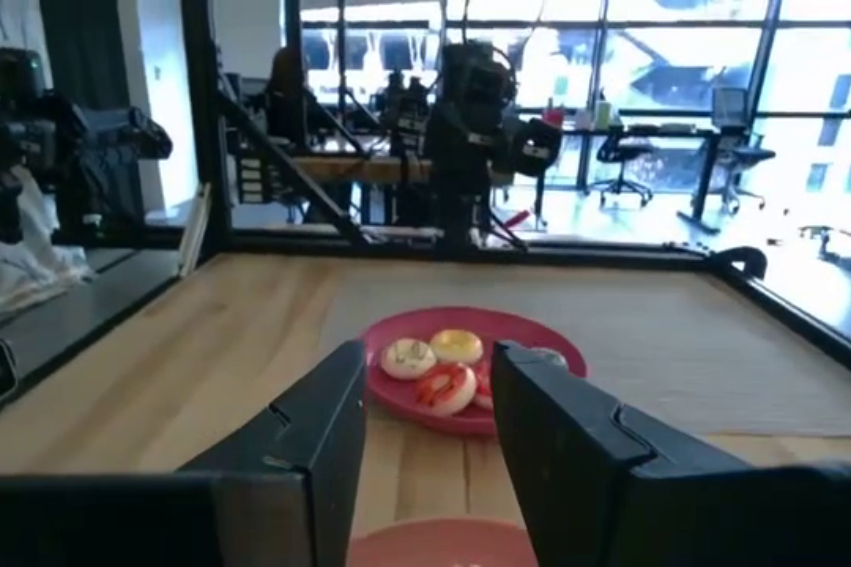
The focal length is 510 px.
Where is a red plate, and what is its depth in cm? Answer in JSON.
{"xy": [495, 325], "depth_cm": 51.8}
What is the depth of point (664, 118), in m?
3.929
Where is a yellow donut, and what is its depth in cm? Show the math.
Pixel: (457, 345)
Edge pixels: (431, 346), (481, 346)
Apparent size = 481 - 431 = 50 px
True size: about 4.6 cm
Distance from the camera = focal length * true size / apparent size = 510 * 4.6 / 50 = 46.9 cm
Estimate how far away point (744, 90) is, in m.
3.800
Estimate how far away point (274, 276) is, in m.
0.705
